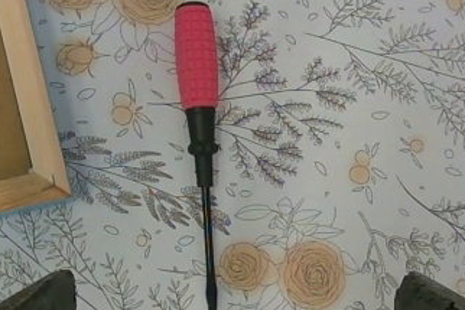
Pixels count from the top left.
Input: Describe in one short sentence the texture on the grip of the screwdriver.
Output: The grip has a grid of small raised bumps.
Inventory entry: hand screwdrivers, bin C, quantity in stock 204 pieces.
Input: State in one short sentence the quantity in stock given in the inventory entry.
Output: The entry lists 204 pieces in stock.
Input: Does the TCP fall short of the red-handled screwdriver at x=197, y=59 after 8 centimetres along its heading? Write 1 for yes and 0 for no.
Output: 1
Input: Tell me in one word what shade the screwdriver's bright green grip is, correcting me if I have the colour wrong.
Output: Red
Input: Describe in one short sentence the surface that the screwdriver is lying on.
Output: It is lying on a pale surface printed with flowers and leafy sprigs.
